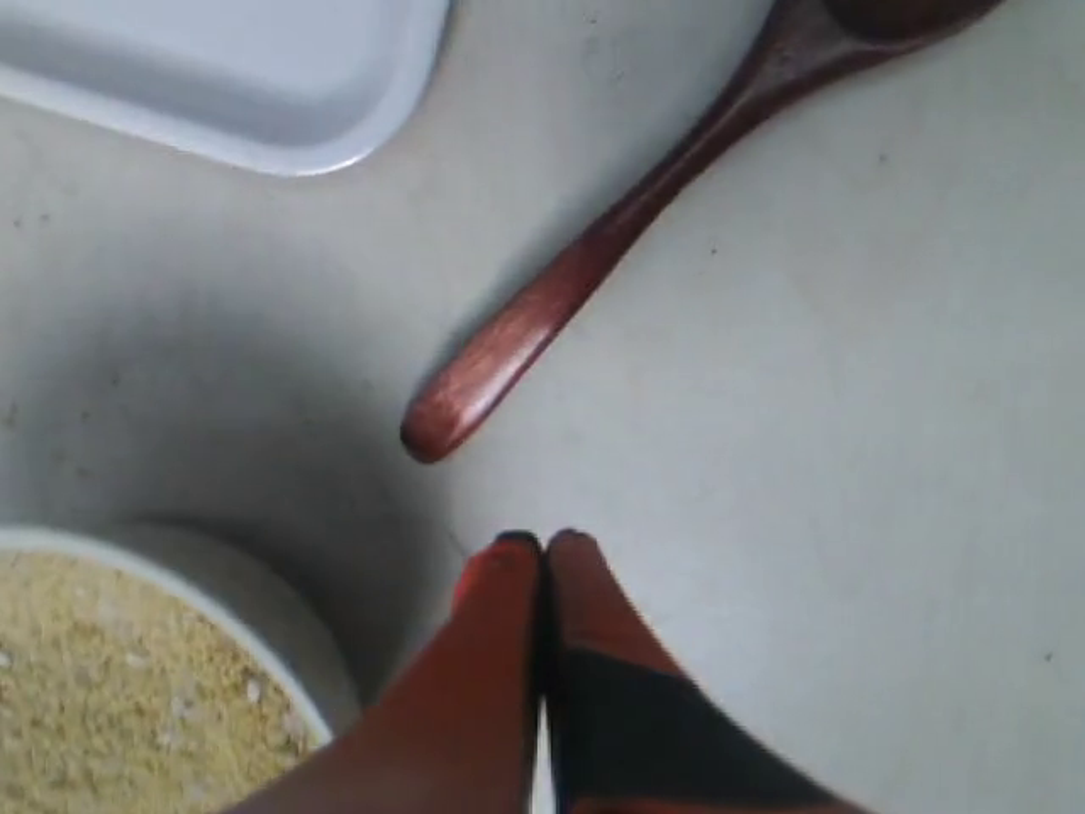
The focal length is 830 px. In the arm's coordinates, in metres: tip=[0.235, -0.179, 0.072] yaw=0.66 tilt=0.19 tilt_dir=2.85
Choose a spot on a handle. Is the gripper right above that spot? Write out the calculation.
Handle: at (804, 51)
Where the gripper would land: (583, 441)
Offset right in the picture ≈ 0.044 m
Offset up in the picture ≈ 0.084 m
Picture right, in the arm's axes = (cos(yaw), sin(yaw)) = (cos(0.66), sin(0.66)) = (0.790, 0.613)
Picture up, in the arm's axes = (-sin(yaw), cos(yaw)) = (-0.613, 0.790)
Move = offset right × picture right + offset up × picture up = 0.044 × (0.790, 0.613) + 0.084 × (-0.613, 0.790) = (-0.017, 0.093) m
Target = tip + move = (0.235, -0.179) + (-0.017, 0.093) = (0.218, -0.086) m
Distance to move = √((-0.017)² + 0.093²) = 0.095 m
Lined up (within 0.02 m)? 0.095 ≥ 0.02, so no
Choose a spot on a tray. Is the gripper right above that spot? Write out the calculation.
Tray: at (268, 85)
Where the gripper would land: (583, 441)
Offset right in the picture ≈ -0.070 m
Offset up in the picture ≈ 0.080 m
Picture right, in the arm's axes = (cos(yaw), sin(yaw)) = (cos(0.66), sin(0.66)) = (0.790, 0.613)
Picture up, in the arm's axes = (-sin(yaw), cos(yaw)) = (-0.613, 0.790)
Move = offset right × picture right + offset up × picture up = -0.070 × (0.790, 0.613) + 0.080 × (-0.613, 0.790) = (-0.104, 0.020) m
Target = tip + move = (0.235, -0.179) + (-0.104, 0.020) = (0.131, -0.159) m
Distance to move = √((-0.104)² + 0.020²) = 0.106 m
Lined up (within 0.02 m)? 0.106 ≥ 0.02, so no
